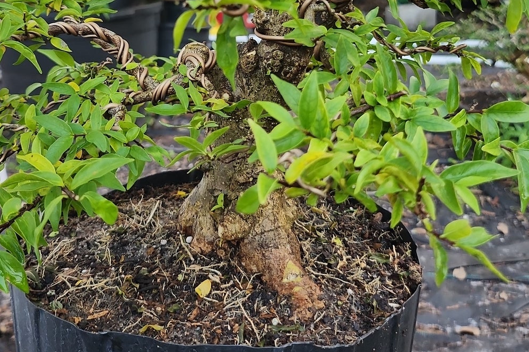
the exposed root at column 254, row 243 z distance from camera	59.1 centimetres
depth reading for point column 102, row 292	56.2 centimetres
the bonsai tree trunk at column 237, row 174 distance from viewpoint	60.6 centimetres
viewer distance to point column 173, row 288	57.1 centimetres
point column 252, row 236 range from camera	59.4 centimetres
measured depth of point column 147, row 260	59.5 centimetres
Euclidean distance the exposed root at column 254, row 243 to the bonsai tree trunk at column 237, row 174	5.2 centimetres
